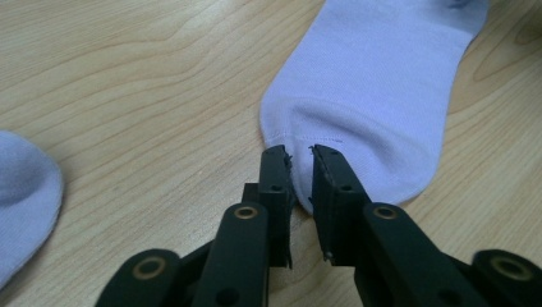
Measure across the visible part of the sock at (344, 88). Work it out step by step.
Physical size: about 8.3 cm
Endpoints: (282, 68), (443, 120)
Apparent size = sqrt((443 - 282)^2 + (120 - 68)^2) = 169 px
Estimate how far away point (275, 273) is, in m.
0.099
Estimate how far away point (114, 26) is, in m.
0.145
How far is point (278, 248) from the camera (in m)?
0.076
